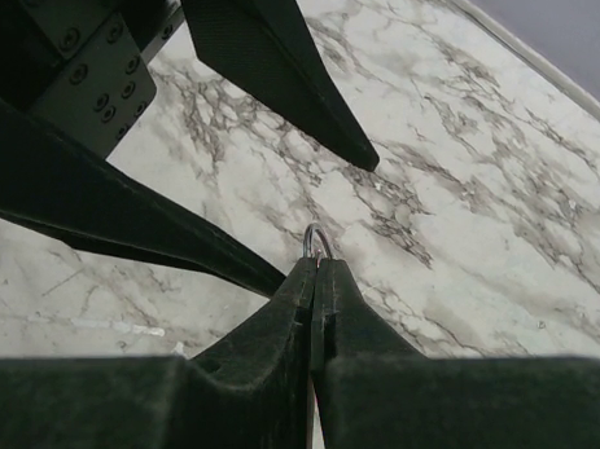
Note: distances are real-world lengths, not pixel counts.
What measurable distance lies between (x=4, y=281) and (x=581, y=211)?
0.505m

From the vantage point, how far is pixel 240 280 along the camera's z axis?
0.149 m

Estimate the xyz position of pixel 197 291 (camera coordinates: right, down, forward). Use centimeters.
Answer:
(-7.5, 5.0, 38.8)

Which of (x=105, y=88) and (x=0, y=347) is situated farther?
(x=0, y=347)

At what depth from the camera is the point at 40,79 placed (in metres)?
0.129

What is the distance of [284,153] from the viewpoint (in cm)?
47.3

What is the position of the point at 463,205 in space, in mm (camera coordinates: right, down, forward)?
(154, -18, 471)

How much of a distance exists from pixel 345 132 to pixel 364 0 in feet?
1.766

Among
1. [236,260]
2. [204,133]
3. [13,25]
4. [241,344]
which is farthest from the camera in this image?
[204,133]

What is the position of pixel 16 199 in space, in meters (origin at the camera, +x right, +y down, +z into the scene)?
(-0.056, -0.005, 0.105)

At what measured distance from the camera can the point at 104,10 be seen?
5.16 inches

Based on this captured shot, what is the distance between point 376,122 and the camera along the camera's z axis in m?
0.514

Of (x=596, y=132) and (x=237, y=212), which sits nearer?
(x=237, y=212)

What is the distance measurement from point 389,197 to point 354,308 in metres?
0.370

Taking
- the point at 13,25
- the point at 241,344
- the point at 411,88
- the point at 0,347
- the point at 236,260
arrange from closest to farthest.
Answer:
the point at 241,344 → the point at 13,25 → the point at 236,260 → the point at 0,347 → the point at 411,88

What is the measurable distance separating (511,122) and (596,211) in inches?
5.21

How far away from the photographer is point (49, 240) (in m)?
0.394

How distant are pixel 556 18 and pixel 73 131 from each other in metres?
0.633

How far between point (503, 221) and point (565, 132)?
172 millimetres

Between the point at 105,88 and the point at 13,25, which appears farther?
the point at 105,88

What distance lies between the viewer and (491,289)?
0.425m

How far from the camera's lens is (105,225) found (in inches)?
4.73

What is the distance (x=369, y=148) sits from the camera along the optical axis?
0.550 ft
